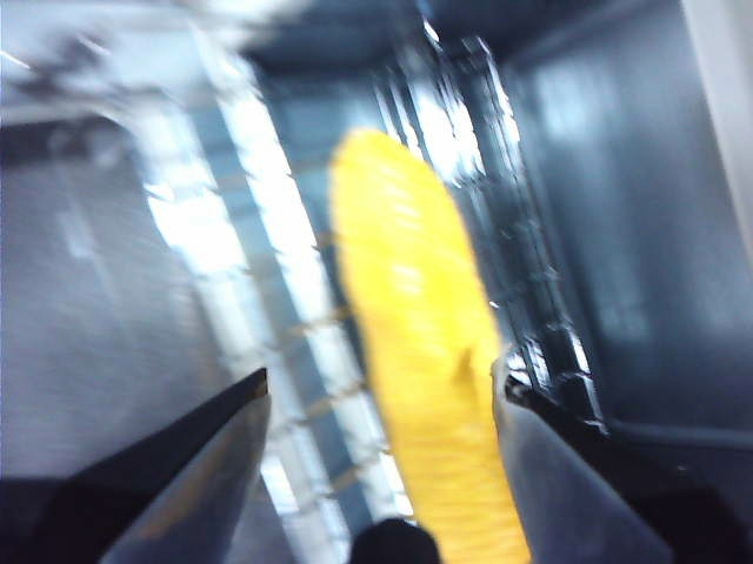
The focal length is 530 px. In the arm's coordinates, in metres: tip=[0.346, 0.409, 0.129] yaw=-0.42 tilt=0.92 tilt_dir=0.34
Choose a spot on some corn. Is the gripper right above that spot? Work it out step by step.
Corn: pixel (412, 354)
Spot straight below the gripper: (188, 384)
Offset right in the picture ≈ 0.030 m
Offset up in the picture ≈ 0.010 m
Picture right, in the arm's axes = (cos(yaw), sin(yaw)) = (cos(-0.42), sin(-0.42)) = (0.913, -0.408)
Picture up, in the arm's axes = (-sin(yaw), cos(yaw)) = (0.408, 0.913)
Move = offset right × picture right + offset up × picture up = 0.030 × (0.913, -0.408) + 0.010 × (0.408, 0.913) = (0.031, -0.003) m
Goal = tip + move = (0.346, 0.409) + (0.031, -0.003) = (0.377, 0.406) m
Length of the move = √(0.031² + (-0.003)²) = 0.031 m
Lined up (within 0.02 m)? 0.031 ≥ 0.02, so no
